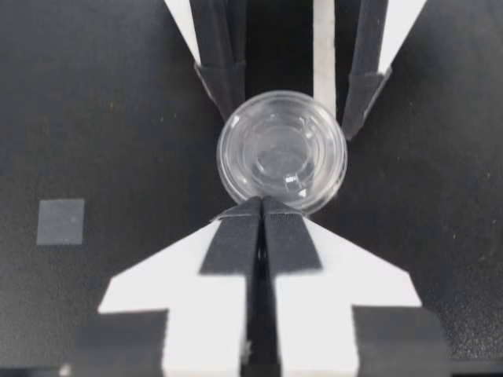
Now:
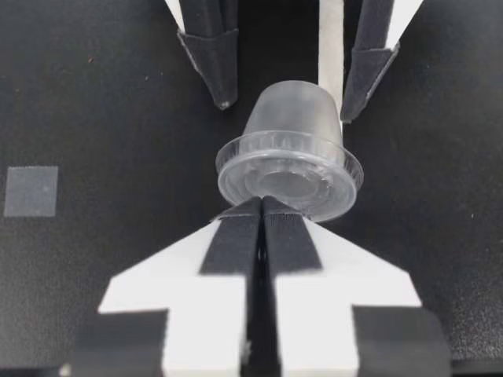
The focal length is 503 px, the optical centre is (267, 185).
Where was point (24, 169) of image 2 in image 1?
[54, 202]
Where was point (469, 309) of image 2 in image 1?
[454, 321]
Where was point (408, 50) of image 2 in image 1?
[393, 89]
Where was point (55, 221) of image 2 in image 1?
[82, 248]
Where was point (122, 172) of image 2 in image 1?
[140, 203]
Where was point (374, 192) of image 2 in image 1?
[365, 216]
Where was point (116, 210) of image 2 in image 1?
[136, 237]
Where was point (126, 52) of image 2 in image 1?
[143, 97]
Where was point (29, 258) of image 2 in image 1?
[59, 281]
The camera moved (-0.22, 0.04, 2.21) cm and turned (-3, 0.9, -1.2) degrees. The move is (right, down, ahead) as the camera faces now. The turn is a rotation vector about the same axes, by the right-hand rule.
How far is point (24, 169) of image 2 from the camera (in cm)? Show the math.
In image 1: (54, 202)
Lens distortion: small
With the camera's turn undone = (54, 202) rotated by (3, -0.9, 1.2) degrees = (45, 171)
Disparity in x = 45 - 24 = 21 px
Pixels from centre = 45 - 267 = -222 px
Depth = (focal length * move right - pixels from centre * move ahead) / disparity = (503 * (-0.22) - (-222) * 2.21) / 21 = (-110.66 - (-490.62)) / 21 = 379.96 / 21 = 18.1 cm
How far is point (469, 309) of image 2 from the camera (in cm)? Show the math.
In image 1: (454, 321)
Lens distortion: small
With the camera's turn undone = (454, 321) rotated by (3, -0.9, 1.2) degrees = (440, 296)
Disparity in x = 440 - 469 = -29 px
Pixels from centre = 440 - 267 = 173 px
Depth = (focal length * move right - pixels from centre * move ahead) / disparity = (503 * (-0.22) - 173 * 2.21) / (-29) = (-110.66 - 382.33) / (-29) = -492.99 / (-29) = 17.0 cm
